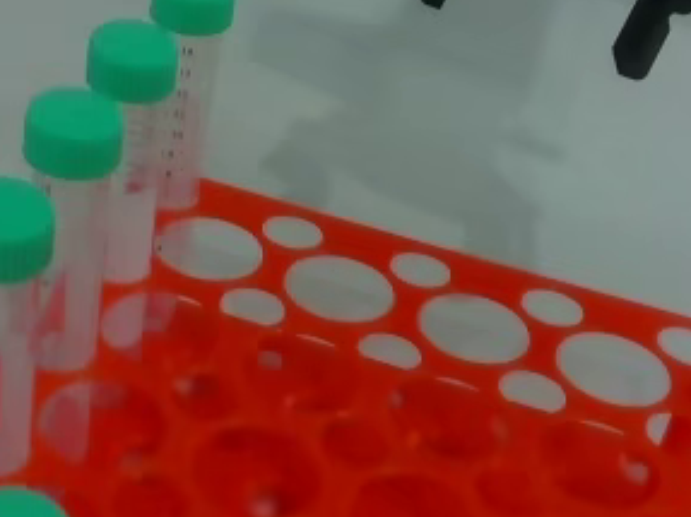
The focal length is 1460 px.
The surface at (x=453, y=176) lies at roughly 53.8 cm from the camera.
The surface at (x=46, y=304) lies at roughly 32.3 cm from the camera.
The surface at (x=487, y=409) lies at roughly 36.1 cm from the camera.
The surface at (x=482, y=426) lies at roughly 36.1 cm from the camera.
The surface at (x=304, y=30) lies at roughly 60.9 cm from the camera.
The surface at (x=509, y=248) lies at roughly 50.8 cm from the camera.
